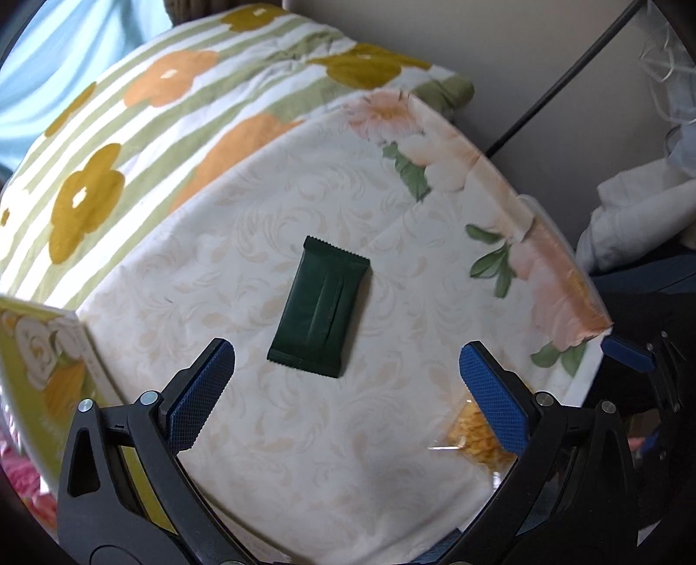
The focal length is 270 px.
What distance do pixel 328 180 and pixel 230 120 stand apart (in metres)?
0.407

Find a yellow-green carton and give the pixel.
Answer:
(44, 370)

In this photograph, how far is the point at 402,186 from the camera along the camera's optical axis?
0.786 ft

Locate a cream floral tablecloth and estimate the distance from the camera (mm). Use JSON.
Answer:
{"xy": [270, 469], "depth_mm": 150}

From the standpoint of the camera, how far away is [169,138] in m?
0.424

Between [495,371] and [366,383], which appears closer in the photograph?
[495,371]

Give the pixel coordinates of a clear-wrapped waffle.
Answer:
[471,432]

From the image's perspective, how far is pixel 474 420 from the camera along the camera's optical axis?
0.179 metres

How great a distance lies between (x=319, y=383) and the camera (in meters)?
0.177

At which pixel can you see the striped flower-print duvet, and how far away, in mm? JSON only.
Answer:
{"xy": [144, 130], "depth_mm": 417}

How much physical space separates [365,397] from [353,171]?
19.3 centimetres

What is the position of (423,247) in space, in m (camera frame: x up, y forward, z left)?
(0.022, 0.223, -0.064)

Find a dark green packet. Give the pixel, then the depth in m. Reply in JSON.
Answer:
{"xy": [319, 306], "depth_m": 0.194}

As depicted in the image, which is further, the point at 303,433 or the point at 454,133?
the point at 454,133

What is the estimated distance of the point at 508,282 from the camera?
0.225m

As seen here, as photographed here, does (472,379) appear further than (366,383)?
No

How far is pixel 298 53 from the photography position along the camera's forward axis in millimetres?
541

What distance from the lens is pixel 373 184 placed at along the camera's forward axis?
0.235m

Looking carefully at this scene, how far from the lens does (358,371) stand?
0.184 meters

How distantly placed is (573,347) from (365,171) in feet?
0.989

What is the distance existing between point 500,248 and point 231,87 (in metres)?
0.664

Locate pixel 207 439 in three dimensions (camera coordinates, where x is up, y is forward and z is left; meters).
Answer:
(-0.122, 0.148, 0.104)
